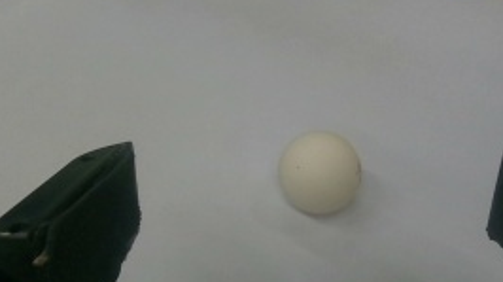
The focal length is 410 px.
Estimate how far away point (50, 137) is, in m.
0.26
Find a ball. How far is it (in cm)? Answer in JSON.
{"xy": [322, 173], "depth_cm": 18.6}
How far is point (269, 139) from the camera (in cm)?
24.8
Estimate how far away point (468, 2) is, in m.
0.34
